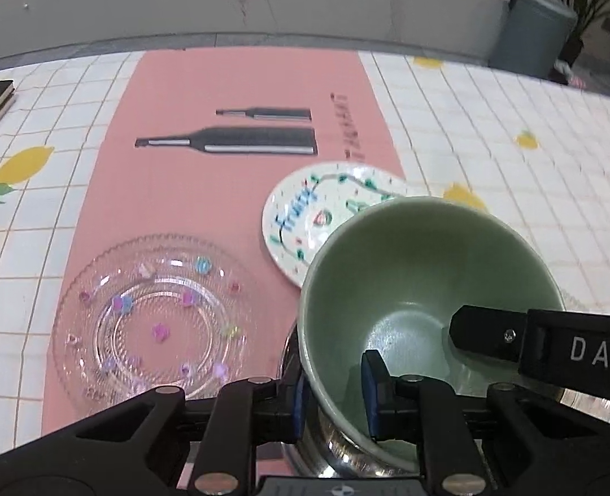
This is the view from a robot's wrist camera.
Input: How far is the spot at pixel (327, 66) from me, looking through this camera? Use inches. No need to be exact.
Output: 20 in
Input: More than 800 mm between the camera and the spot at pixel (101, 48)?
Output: Yes
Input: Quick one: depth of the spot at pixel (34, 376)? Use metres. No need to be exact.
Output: 0.24 m
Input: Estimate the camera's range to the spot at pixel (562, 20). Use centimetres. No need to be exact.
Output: 115 cm
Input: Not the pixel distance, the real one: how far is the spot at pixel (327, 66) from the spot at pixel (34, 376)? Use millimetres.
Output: 470 mm
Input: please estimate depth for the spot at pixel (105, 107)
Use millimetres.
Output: 413 mm
